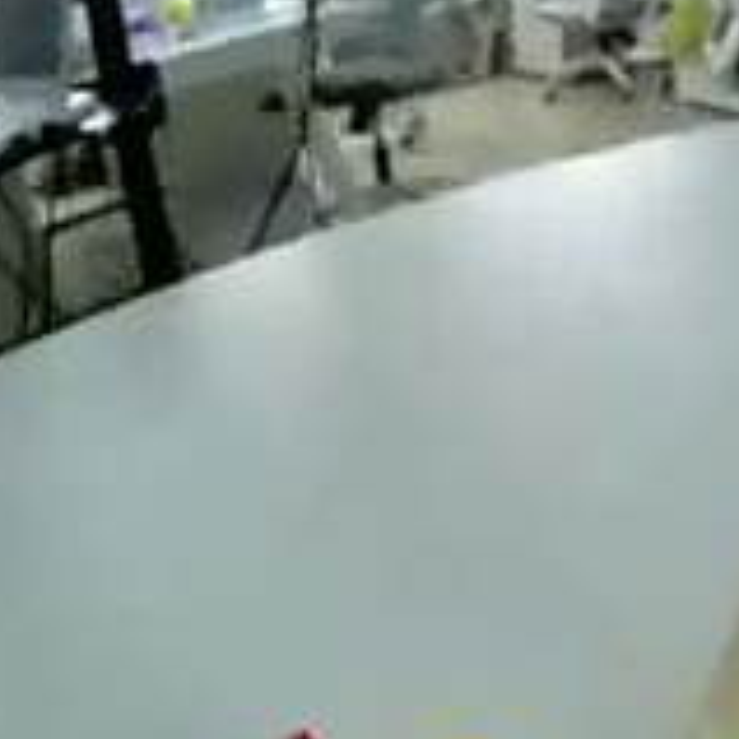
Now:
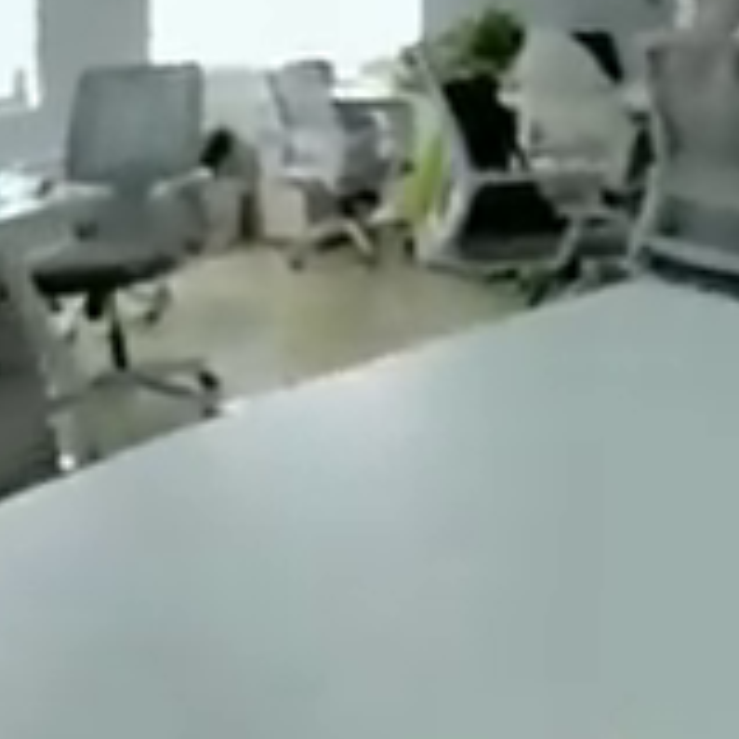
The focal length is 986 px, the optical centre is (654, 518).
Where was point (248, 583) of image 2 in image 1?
[663, 270]
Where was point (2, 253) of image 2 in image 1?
[275, 60]
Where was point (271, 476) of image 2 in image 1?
[658, 197]
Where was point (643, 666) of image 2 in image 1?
out of view
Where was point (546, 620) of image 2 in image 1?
out of view
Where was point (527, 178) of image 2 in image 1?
out of view
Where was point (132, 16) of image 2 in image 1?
out of view
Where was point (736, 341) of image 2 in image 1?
out of view
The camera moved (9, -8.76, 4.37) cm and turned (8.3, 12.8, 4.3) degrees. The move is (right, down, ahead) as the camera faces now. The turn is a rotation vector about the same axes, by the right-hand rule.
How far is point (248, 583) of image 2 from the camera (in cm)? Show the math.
Same point in image 1: (663, 270)
Lens distortion: too large to triangulate
Depth ≈ 47.9 cm
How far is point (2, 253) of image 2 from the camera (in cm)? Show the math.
Same point in image 1: (275, 60)
Lens distortion: too large to triangulate
Depth ≈ 161.1 cm
